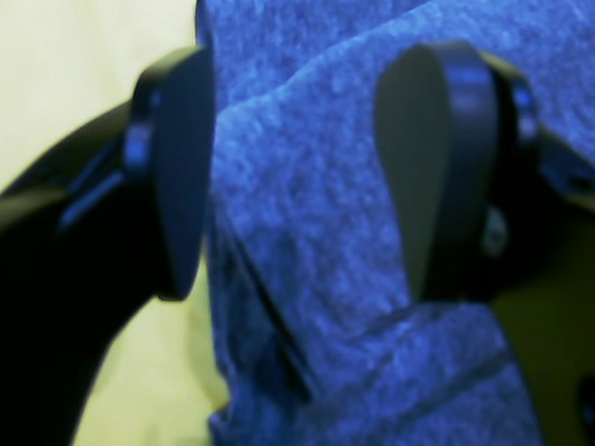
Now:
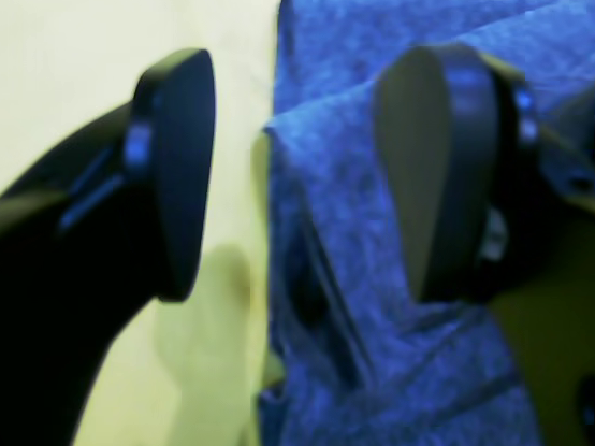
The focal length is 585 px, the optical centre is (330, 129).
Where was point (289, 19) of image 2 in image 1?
[206, 20]
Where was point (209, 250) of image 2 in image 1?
hidden
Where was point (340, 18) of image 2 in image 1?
[260, 14]
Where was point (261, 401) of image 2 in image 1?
[212, 426]
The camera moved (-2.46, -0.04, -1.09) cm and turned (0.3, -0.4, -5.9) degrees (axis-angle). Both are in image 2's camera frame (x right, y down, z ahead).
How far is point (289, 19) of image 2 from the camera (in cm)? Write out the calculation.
In image 1: (206, 20)
Lens distortion: small
Without the rotation = (206, 20) rotated by (-0.3, 0.4, 5.9) degrees = (222, 11)
Parallax in x = 222 - 289 = -67 px
Pixels from centre = 222 - 330 = -108 px
Depth = (focal length × move right - pixels from centre × move ahead) / parallax = (585 × (-2.46) - (-108) × (-1.09)) / (-67) = (-1439.1 - 117.72) / (-67) = -1556.82 / (-67) = 23.2 cm
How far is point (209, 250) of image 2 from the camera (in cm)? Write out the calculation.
In image 1: hidden, so can't triangulate
Depth ≈ 21.9 cm
